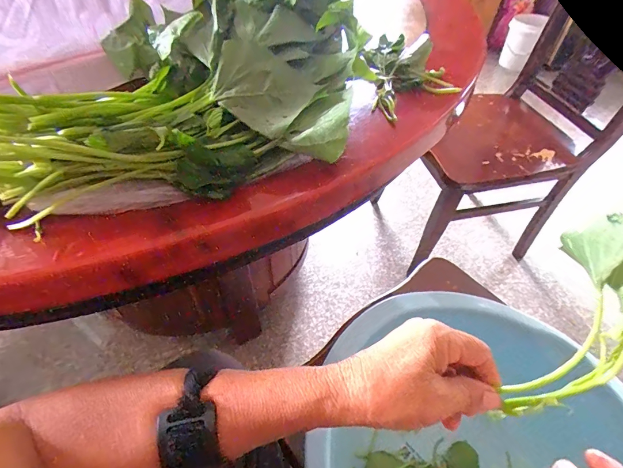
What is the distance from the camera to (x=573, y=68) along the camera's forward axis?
92.6 centimetres

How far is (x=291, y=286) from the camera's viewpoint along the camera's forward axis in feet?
3.708

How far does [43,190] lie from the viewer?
0.841 ft

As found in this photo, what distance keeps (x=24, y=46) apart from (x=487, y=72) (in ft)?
8.577

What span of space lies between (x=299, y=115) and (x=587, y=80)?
982 millimetres

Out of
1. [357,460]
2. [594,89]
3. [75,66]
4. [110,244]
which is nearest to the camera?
[110,244]

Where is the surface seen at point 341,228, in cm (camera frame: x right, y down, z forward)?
(10.8, -2.0, 127.4)

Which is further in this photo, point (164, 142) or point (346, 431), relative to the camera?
point (346, 431)

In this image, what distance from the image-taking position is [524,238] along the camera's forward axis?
3.792 ft

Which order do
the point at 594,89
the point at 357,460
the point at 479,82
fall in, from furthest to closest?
1. the point at 479,82
2. the point at 594,89
3. the point at 357,460

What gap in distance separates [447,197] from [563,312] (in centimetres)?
56.4

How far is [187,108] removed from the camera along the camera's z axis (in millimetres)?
294

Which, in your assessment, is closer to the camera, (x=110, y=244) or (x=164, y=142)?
(x=164, y=142)

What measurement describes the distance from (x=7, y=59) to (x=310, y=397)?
1.384ft

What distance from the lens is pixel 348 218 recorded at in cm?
129.3

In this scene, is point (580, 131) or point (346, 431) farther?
point (580, 131)

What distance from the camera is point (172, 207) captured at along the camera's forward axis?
28.6 cm

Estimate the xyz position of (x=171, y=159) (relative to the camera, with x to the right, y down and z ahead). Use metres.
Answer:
(-0.108, -0.057, 0.270)

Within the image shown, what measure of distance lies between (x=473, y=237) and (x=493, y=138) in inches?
16.82

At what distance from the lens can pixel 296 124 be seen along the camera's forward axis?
0.299 meters

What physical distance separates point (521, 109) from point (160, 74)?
3.721ft

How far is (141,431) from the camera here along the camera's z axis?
218 millimetres

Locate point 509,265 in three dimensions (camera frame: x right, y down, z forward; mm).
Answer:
(674, 107, 1194)
